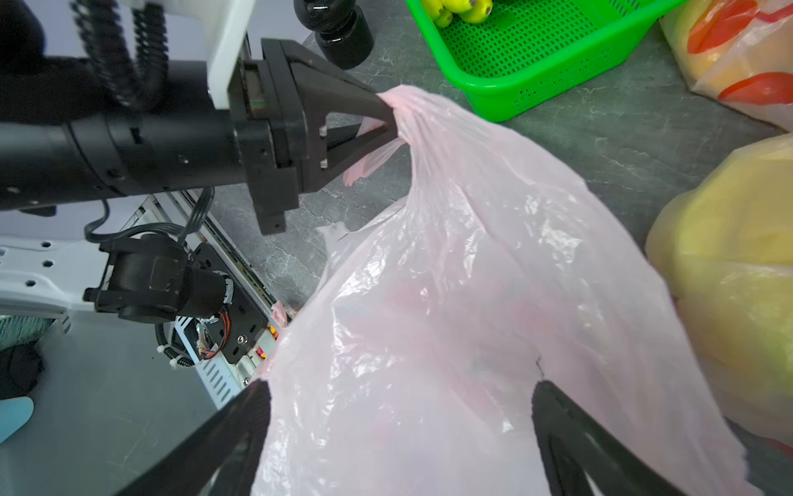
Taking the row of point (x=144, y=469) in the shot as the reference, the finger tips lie above it.
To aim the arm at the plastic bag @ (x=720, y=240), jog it 8.8 inches to the right and 0.0 inches up.
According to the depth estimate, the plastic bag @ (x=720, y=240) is 7.7 inches from the camera.
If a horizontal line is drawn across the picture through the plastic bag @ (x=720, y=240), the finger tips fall below it.
